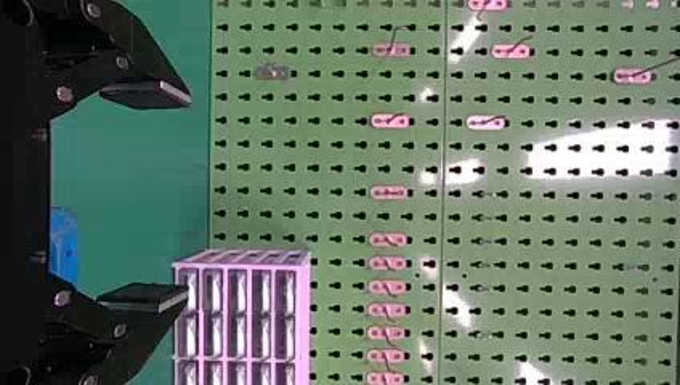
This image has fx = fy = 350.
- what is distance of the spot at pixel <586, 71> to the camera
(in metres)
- 0.72 metres.
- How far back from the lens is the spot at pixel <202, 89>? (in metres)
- 0.72 metres.
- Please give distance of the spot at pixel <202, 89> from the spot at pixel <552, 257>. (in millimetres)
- 814 millimetres.
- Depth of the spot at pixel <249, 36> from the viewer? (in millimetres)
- 733 millimetres.
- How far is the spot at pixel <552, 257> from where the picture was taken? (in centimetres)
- 73 centimetres.
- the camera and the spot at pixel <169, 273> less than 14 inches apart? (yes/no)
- No.
